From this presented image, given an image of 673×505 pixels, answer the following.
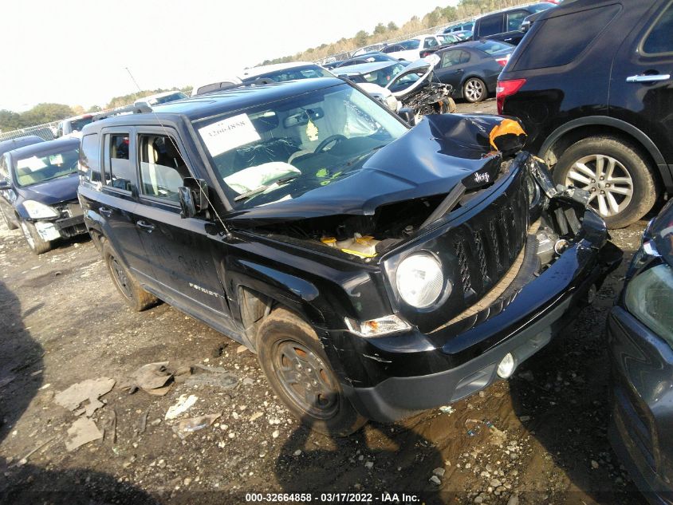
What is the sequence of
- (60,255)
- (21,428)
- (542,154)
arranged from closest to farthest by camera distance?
(21,428), (542,154), (60,255)

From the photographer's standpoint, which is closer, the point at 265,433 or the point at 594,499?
the point at 594,499

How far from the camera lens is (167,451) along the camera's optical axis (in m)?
3.10

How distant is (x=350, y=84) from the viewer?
4.09m

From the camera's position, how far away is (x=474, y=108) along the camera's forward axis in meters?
12.6

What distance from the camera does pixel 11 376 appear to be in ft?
15.0

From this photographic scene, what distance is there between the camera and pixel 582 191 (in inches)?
130

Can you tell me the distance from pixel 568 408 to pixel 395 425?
0.97 m

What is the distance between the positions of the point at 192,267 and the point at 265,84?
6.12 feet

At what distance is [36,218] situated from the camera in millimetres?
8175

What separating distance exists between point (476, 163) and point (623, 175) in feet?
7.94

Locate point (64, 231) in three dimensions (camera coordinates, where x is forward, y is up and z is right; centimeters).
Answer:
(835, 36, -473)

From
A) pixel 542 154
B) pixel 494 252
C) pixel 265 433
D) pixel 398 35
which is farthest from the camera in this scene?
pixel 398 35

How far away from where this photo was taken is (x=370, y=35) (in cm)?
5963

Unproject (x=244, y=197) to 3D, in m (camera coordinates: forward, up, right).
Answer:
(2.99, 0.34, -0.58)

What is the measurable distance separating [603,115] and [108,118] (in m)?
4.43

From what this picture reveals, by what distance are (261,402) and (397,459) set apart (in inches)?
44.7

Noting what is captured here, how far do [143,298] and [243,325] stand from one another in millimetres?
2397

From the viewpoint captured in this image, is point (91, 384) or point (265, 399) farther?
point (91, 384)

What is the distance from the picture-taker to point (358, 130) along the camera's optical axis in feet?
12.1

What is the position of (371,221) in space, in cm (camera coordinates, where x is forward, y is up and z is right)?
(264, 17, 19)

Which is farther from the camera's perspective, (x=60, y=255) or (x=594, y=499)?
(x=60, y=255)

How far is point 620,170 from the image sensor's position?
427 centimetres
